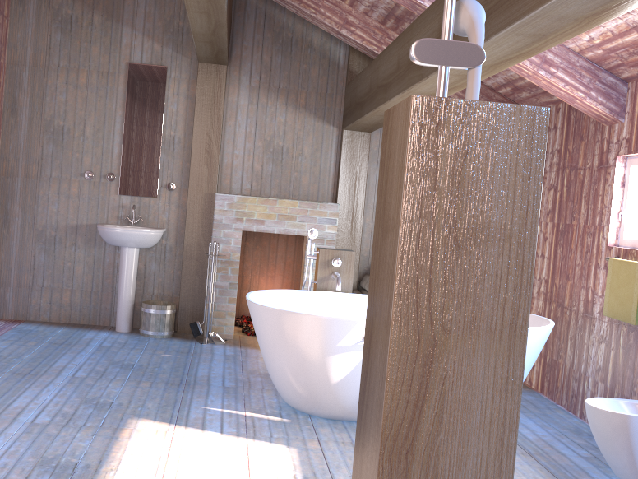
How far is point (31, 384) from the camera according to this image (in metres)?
4.48

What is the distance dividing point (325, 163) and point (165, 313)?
201 cm

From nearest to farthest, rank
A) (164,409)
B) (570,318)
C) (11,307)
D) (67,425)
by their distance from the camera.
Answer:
(67,425) < (164,409) < (570,318) < (11,307)

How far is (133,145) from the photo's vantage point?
6.54 meters

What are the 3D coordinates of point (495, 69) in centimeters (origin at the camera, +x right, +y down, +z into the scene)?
(83, -80, 348)

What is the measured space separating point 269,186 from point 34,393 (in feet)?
10.1

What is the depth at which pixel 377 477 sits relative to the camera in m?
1.35

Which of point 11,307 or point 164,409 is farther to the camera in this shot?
point 11,307

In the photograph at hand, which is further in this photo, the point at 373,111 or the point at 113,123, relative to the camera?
the point at 113,123

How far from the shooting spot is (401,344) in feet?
4.40

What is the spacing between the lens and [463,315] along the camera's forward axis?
1353 millimetres

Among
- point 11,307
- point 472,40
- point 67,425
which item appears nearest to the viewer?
point 472,40

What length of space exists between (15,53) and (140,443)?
4.27 m

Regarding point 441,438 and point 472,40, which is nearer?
point 441,438

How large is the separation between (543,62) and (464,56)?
3319 mm

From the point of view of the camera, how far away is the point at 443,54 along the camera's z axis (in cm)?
160

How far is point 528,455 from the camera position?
408cm

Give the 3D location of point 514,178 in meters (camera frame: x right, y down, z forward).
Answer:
(0.36, -0.11, 1.35)

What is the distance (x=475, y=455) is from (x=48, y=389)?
365cm

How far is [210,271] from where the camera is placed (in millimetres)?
6508

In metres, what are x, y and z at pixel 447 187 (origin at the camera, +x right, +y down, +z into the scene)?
(0.23, -0.09, 1.34)

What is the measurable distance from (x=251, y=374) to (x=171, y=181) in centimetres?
218

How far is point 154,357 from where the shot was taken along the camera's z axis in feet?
18.2
